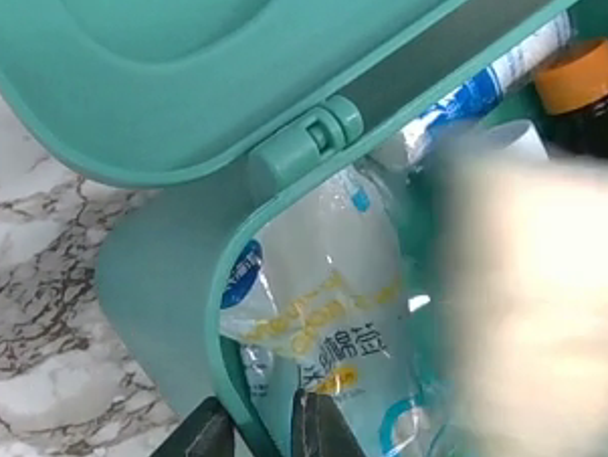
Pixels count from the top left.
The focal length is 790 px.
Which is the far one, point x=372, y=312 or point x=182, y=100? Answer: Point x=372, y=312
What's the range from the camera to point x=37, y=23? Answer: Approximately 0.142m
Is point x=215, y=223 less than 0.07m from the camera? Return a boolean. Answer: False
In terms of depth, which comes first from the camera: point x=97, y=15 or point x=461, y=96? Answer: Point x=97, y=15
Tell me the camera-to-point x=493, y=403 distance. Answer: Approximately 0.208m
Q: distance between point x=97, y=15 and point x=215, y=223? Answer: Approximately 0.048m
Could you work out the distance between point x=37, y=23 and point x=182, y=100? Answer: Approximately 0.028m
